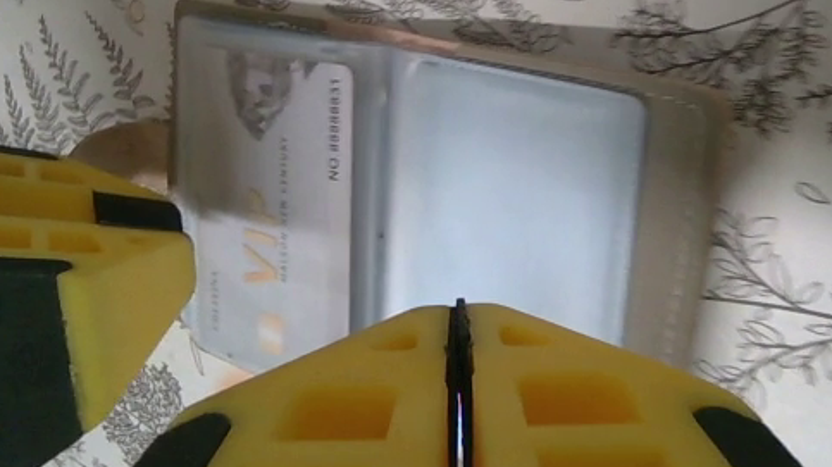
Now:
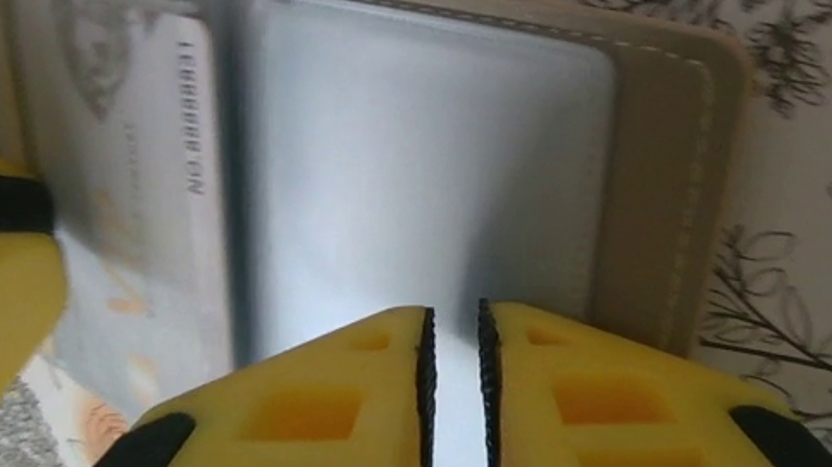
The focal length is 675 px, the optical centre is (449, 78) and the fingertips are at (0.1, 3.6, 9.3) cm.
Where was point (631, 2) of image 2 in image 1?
[667, 67]
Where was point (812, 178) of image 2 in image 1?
[785, 180]
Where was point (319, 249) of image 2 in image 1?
[438, 233]
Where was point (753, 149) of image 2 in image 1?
[747, 161]
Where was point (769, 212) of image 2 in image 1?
[759, 204]
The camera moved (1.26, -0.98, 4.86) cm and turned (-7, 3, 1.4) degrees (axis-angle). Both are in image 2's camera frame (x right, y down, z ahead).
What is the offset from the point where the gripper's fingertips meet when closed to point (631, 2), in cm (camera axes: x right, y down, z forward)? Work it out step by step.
In image 1: (667, 67)
Lens distortion: small
Corrected for the turn = (667, 67) rotated by (7, -3, -1.4) degrees = (629, -20)
Parallax in y = -20 − 2 = -22 px
Pixels from centre = -20 − 78 = -98 px
Depth = (focal length × move down − pixels from centre × move ahead) ÷ parallax = (675 × (-0.98) − (-98) × 4.86) ÷ (-22) = (-661.5 − (-476.28)) ÷ (-22) = -185.22 ÷ (-22) = 8.4 cm
Right of the camera = (x − centre x) × depth ÷ focal length = (631 − 449) × 8.4 ÷ 675 = 2.3 cm
Down from the camera = (y − centre y) × depth ÷ focal length = (2 − 78) × 8.4 ÷ 675 = -0.9 cm
From the fingertips = (right, down, depth) − fingertips = (2.3, -0.9, 8.4) − (0.1, 3.6, 9.3) = (2.2, -4.5, -0.9) cm
If I closed now, would that point be between the fingertips? no
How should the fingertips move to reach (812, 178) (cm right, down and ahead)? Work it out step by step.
In image 1: (785, 180)
Lens distortion: small
Corrected for the turn = (785, 180) rotated by (7, -3, -1.4) degrees = (740, 88)
Parallax in y = 88 − 178 = -90 px
Pixels from centre = 88 − 78 = 10 px
Depth = (focal length × move down − pixels from centre × move ahead) ÷ parallax = (675 × (-0.98) − 10 × 4.86) ÷ (-90) = (-661.5 − 48.6) ÷ (-90) = -710.1 ÷ (-90) = 7.9 cm
Right of the camera = (x − centre x) × depth ÷ focal length = (812 − 449) × 7.9 ÷ 675 = 4.2 cm
Down from the camera = (y − centre y) × depth ÷ focal length = (178 − 78) × 7.9 ÷ 675 = 1.2 cm
From the fingertips = (right, down, depth) − fingertips = (4.2, 1.2, 7.9) − (0.1, 3.6, 9.3) = (4.1, -2.4, -1.4) cm
If I closed now, would that point be between the fingertips? no
